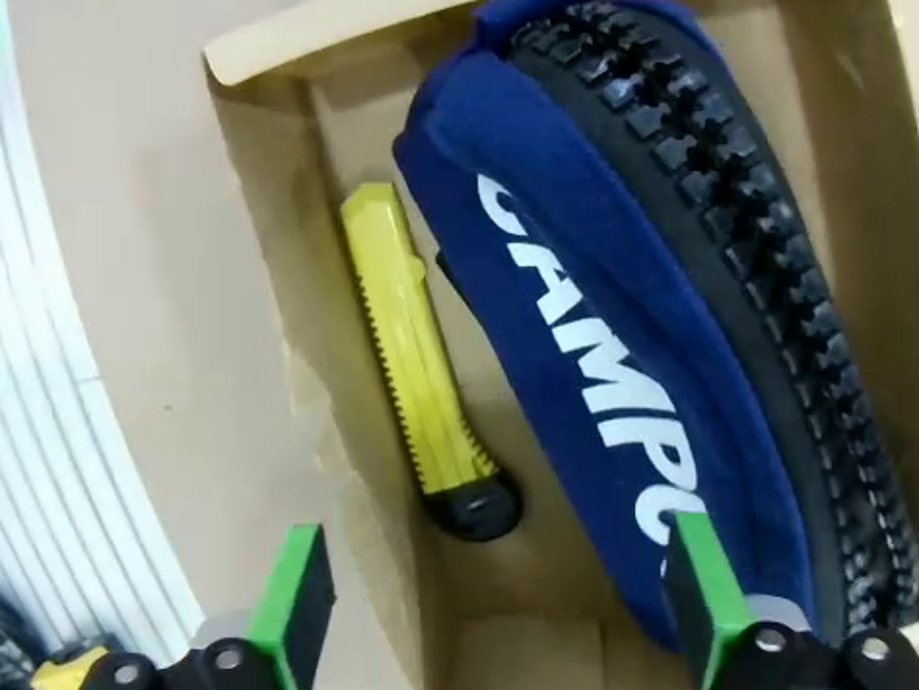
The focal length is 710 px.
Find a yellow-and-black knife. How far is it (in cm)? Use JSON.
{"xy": [418, 372], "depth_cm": 26.8}
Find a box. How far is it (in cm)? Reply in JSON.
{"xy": [296, 191], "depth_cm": 21.8}
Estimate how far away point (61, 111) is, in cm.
25.9
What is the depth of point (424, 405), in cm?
26.9
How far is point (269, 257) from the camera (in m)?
0.186
